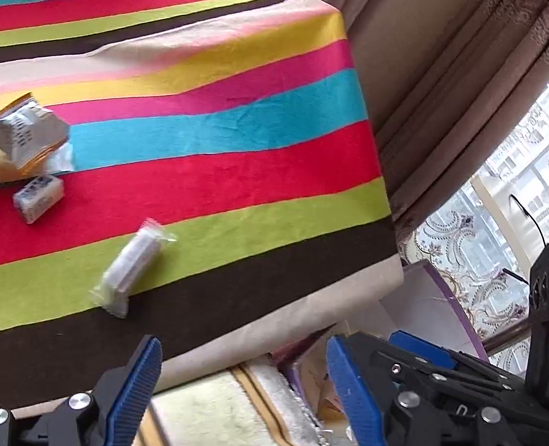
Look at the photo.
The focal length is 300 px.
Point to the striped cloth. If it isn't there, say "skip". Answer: [222, 176]
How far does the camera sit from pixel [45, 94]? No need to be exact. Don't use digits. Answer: Twenty-three centimetres.
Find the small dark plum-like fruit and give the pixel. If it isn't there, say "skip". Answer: skip
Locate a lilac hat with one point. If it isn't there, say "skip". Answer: skip
